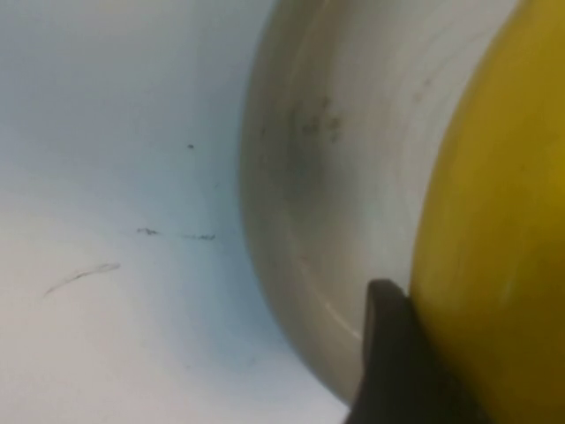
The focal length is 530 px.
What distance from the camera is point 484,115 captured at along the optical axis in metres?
0.097

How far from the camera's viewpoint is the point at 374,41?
0.501ft

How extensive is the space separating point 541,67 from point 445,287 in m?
0.042

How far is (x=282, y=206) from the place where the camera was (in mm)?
162

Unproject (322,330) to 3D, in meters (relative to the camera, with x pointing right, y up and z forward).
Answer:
(0.016, -0.037, 0.176)

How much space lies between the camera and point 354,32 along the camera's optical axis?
0.151 metres

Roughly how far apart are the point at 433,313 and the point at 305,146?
0.236ft

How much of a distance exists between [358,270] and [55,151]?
9.8cm

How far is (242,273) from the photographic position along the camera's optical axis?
0.546ft

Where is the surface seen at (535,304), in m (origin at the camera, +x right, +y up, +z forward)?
(0.044, -0.015, 0.091)

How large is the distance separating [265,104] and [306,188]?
0.092 feet

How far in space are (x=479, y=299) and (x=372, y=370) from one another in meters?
0.028

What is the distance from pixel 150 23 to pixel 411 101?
78 millimetres

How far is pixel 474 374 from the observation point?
9.7 cm

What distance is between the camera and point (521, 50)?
9.3cm

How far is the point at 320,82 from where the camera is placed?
0.505 feet

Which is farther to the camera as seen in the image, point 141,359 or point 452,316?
point 141,359

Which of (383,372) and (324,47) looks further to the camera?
(324,47)

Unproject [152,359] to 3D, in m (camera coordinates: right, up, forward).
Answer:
(-0.039, -0.045, 0.170)

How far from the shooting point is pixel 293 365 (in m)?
0.178

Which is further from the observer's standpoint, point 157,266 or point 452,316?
point 157,266
